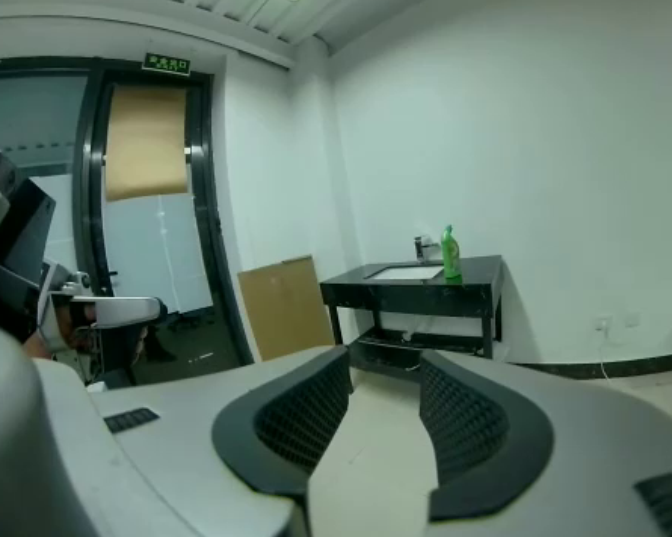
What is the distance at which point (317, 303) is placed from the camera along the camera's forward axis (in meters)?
1.821

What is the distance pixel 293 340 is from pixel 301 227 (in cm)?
84.1

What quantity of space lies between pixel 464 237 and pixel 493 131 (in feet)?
2.082

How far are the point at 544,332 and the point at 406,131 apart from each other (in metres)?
1.517

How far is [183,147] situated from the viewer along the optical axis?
1414mm

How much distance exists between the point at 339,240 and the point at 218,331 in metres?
1.102

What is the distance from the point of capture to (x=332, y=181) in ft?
5.110

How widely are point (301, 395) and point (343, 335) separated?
1817 mm

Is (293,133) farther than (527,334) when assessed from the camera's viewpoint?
Yes

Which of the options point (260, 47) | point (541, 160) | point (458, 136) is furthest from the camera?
point (260, 47)

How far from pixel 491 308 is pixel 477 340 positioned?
1.743 ft

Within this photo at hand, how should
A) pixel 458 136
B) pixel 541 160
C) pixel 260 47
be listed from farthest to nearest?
1. pixel 260 47
2. pixel 458 136
3. pixel 541 160

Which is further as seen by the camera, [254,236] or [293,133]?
[293,133]

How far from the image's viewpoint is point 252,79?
1.406 meters

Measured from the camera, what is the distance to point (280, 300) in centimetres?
159.3

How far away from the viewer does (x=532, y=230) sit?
2.943ft

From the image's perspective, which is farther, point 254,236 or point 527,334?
point 254,236

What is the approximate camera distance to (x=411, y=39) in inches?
39.64

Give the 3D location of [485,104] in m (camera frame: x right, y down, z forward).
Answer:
(0.782, -0.893, 0.865)

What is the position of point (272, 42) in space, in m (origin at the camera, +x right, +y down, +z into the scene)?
(-0.634, -1.790, 1.359)

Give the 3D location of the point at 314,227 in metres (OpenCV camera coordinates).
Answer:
(-0.166, -0.313, 1.737)

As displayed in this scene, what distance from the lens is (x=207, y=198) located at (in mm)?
1546

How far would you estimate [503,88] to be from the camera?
2.506 ft
